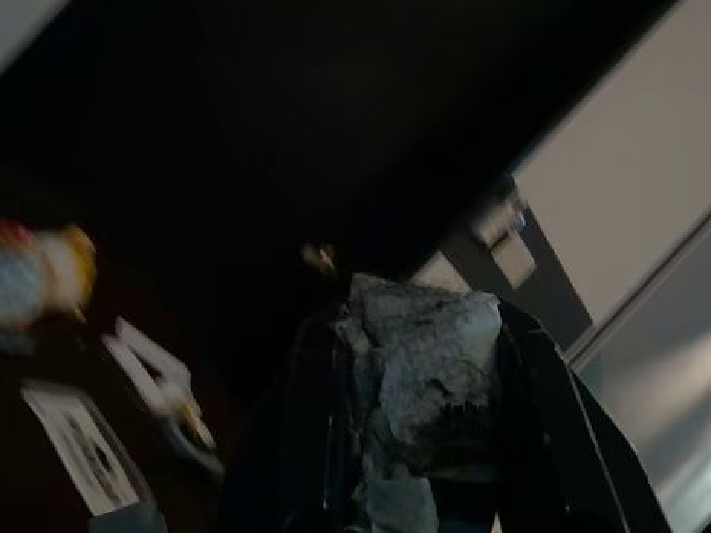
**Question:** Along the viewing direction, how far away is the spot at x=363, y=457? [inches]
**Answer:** Roughly 3.4 in from the viewpoint.

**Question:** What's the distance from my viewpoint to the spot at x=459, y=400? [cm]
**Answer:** I'd estimate 8.8 cm.

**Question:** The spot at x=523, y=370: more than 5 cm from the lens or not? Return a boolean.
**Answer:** True

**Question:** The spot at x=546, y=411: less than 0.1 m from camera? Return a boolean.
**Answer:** True

